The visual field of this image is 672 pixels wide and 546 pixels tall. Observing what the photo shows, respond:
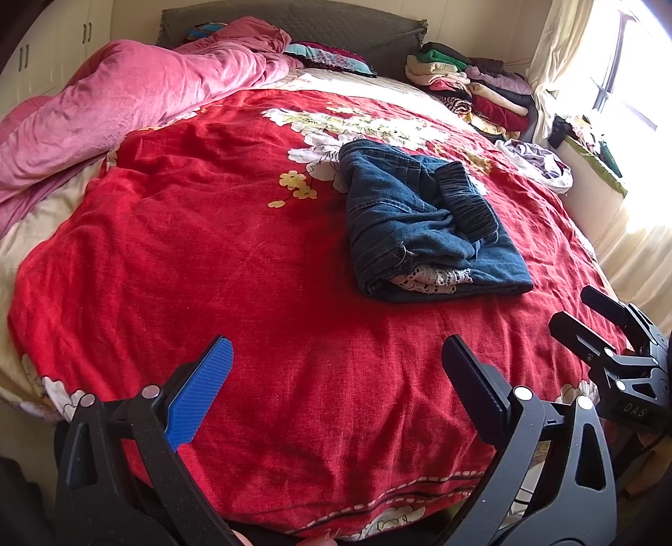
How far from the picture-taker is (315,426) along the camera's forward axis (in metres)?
0.13

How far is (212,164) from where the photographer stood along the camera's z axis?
268 mm

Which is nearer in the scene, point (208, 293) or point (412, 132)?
point (208, 293)

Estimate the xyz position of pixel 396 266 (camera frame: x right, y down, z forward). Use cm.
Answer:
(3.9, -0.1, 16.1)

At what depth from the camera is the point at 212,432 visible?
4.68 inches

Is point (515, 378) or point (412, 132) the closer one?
point (515, 378)

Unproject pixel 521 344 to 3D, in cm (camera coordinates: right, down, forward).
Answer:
(16.5, 6.8, 18.0)

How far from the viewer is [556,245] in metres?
0.30

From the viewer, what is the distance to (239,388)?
0.442 feet

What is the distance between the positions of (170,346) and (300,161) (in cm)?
24.0

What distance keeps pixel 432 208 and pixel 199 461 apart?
0.25 m

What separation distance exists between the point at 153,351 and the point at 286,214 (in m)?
0.16

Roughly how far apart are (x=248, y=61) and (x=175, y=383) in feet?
2.99

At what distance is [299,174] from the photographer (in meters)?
0.26

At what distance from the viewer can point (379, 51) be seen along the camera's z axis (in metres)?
1.41

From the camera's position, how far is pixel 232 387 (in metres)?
0.13

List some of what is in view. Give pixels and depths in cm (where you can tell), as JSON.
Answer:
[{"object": "loose white-purple garment", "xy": [538, 164], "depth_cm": 113.9}, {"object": "red floral bedspread", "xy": [235, 252], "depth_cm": 18.6}, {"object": "curtained window", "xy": [622, 63]}, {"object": "pink duvet", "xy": [126, 105]}]

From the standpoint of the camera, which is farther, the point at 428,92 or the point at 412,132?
the point at 428,92
